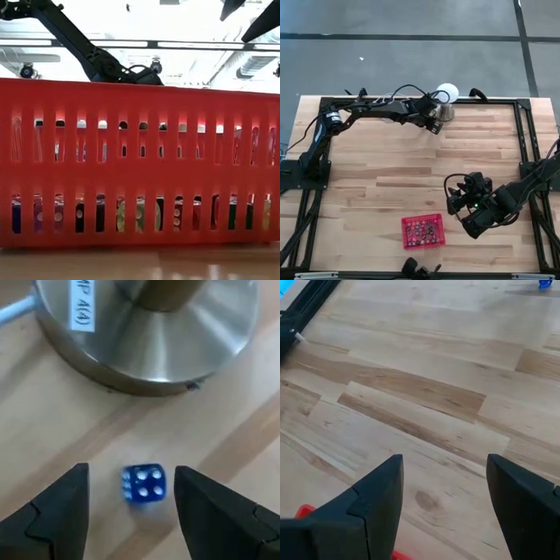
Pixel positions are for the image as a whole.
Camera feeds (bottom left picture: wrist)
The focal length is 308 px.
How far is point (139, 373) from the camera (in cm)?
11.6
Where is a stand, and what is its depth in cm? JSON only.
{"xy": [145, 314], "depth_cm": 11.8}
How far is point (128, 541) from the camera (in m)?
0.119
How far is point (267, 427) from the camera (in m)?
0.140
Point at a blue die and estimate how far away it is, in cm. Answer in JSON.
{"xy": [144, 485], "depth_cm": 11.3}
